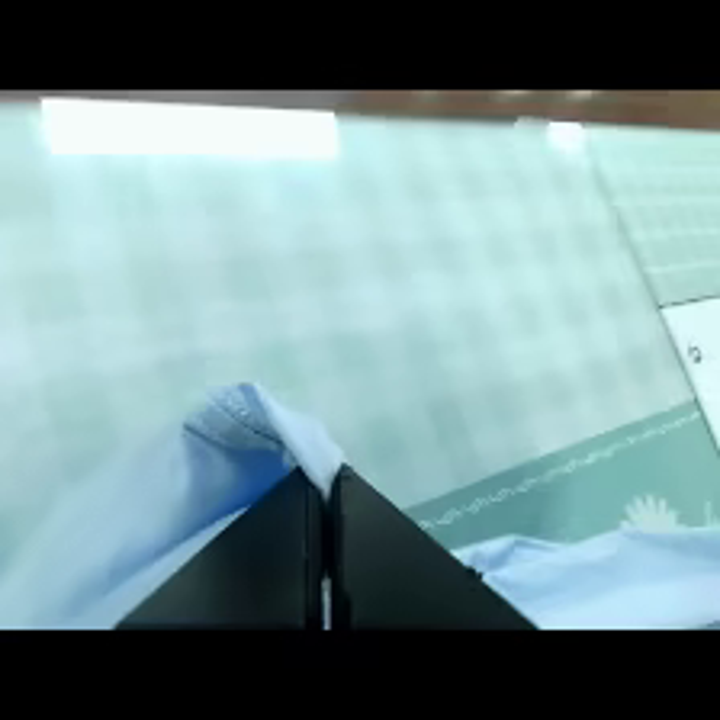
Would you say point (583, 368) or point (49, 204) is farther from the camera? Point (583, 368) is more distant.
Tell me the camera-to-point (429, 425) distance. Approximately 63.9 centimeters.
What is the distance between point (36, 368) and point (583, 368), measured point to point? 52.9 centimeters or so.
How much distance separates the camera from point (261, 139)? I'd estimate 64.8 centimeters.
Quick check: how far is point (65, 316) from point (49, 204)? Roughly 8.6 centimeters.
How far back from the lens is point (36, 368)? 47.5 centimeters, roughly.
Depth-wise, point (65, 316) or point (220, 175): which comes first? Point (65, 316) is in front.
